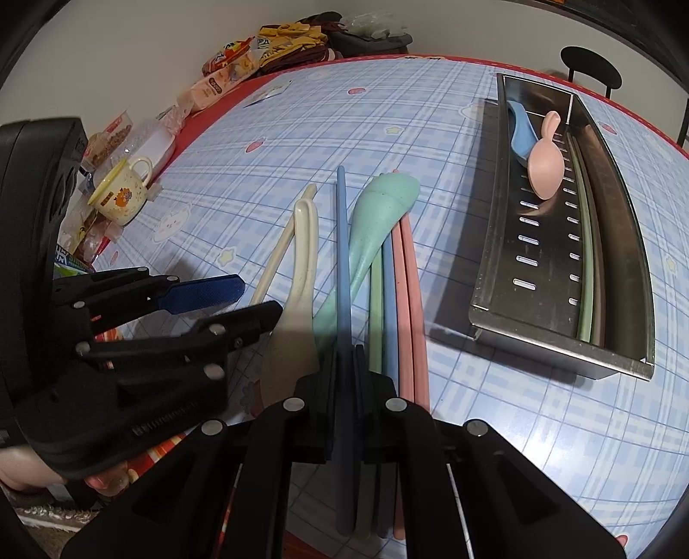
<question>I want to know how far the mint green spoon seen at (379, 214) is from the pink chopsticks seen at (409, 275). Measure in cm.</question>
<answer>approximately 3.9 centimeters</answer>
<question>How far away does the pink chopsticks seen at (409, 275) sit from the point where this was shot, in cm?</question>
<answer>approximately 13.7 centimeters</answer>
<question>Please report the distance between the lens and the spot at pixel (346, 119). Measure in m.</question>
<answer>approximately 0.252 meters</answer>
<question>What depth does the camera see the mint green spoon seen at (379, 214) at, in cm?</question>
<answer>approximately 14.7 centimeters</answer>
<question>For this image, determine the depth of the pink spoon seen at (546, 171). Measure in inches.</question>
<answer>approximately 4.9 inches</answer>
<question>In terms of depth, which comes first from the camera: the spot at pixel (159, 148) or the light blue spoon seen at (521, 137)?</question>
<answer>the light blue spoon seen at (521, 137)</answer>
